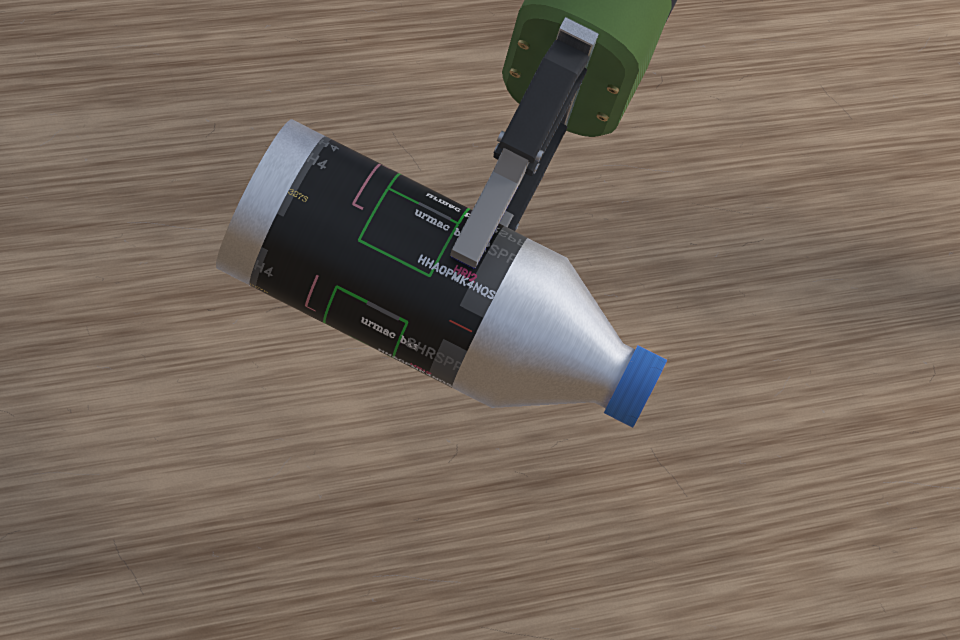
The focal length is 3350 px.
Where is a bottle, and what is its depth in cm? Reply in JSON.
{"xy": [419, 297], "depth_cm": 129.0}
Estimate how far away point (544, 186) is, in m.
1.652
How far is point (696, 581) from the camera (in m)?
1.418
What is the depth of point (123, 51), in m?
1.677
